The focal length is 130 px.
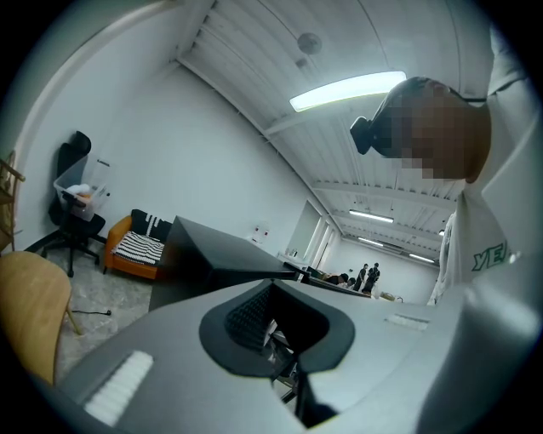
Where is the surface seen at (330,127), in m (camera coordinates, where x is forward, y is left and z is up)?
(1.534, -0.851, 1.300)

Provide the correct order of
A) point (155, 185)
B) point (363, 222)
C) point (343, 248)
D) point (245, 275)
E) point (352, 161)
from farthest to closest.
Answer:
point (343, 248)
point (363, 222)
point (352, 161)
point (155, 185)
point (245, 275)

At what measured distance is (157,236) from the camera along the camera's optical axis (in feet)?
4.564

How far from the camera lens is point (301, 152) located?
2.394 metres

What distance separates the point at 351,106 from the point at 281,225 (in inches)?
95.32

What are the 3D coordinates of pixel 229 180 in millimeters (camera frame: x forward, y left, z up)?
(1958, 673, 579)

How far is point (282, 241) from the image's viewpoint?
2.994m

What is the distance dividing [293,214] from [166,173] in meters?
2.596

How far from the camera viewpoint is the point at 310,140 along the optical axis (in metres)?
1.981

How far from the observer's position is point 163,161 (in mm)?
1308

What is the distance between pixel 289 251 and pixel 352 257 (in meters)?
2.661

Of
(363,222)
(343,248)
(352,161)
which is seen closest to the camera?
(352,161)

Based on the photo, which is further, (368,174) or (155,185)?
(368,174)

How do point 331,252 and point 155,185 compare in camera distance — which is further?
point 331,252

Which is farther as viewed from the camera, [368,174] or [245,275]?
[368,174]

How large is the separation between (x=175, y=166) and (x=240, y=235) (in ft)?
4.905

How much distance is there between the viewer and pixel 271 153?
235.3 cm

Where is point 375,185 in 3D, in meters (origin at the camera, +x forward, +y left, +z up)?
(2.107, -2.077, 0.638)

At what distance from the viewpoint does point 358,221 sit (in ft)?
11.413

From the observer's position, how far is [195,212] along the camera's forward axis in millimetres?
1719

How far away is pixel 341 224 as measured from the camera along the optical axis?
14.027 ft

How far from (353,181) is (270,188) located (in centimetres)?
178.2

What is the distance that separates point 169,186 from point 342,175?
3.066 metres
